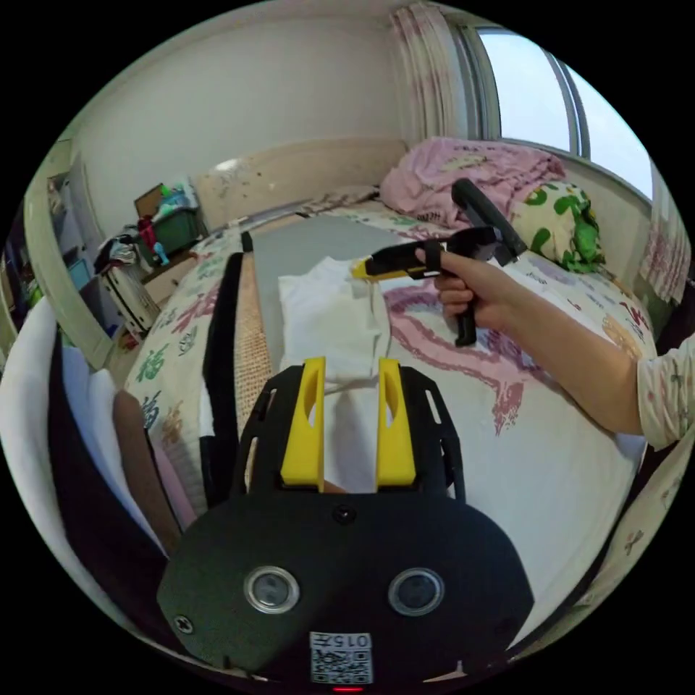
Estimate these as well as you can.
Compute the depth of pixel (214,224) in camera coordinates. [metres]
Answer: ~1.587 m
how far away is pixel (222,403) from pixel (479,377)
[metres]
Answer: ~0.390 m
Say the depth of pixel (224,316). [metres]
Answer: ~0.448 m
Estimate the distance from the camera to pixel (263,368). [metres]
Answer: ~0.328 m
I'm trying to figure out if pixel (479,377) or pixel (347,327) is closer to the camera. Which?
Answer: Pixel (479,377)
